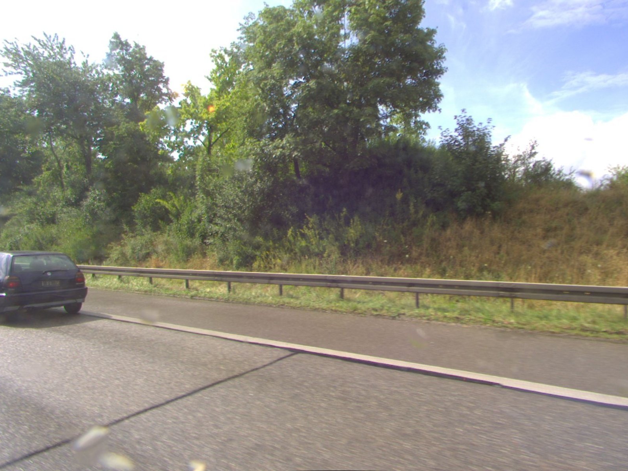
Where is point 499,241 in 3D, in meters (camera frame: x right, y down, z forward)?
(6.05, 0.19, 12.21)

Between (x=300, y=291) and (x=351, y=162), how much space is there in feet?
20.4

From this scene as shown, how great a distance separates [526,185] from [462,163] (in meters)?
3.51

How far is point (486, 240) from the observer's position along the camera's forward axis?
1247 centimetres

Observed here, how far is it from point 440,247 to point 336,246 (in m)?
3.65

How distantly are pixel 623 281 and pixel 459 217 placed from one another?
5.27 m

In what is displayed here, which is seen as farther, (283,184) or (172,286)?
(283,184)

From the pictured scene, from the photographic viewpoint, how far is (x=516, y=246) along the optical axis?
1185cm

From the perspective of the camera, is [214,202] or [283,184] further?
[214,202]

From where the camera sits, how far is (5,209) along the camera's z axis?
1405 inches

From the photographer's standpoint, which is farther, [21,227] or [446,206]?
[21,227]

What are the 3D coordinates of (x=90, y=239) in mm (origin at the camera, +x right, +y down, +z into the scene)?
(-13456, 250, 24190)

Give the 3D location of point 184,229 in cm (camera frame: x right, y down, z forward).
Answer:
(-611, -28, 1872)

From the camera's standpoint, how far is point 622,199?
12.8 m

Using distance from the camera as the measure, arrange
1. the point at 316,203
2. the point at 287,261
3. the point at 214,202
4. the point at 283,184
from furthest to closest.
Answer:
1. the point at 214,202
2. the point at 283,184
3. the point at 316,203
4. the point at 287,261

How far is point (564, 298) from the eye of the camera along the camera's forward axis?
6821 mm

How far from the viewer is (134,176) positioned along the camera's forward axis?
86.2 feet

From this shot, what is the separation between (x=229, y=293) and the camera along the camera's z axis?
1170 cm

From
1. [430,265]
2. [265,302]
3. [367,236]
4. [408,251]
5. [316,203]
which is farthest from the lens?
[316,203]

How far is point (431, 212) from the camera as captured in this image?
14.3m

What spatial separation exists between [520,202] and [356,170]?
621 centimetres

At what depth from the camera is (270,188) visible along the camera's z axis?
1631 cm

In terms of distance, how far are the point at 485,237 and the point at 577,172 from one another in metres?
5.87
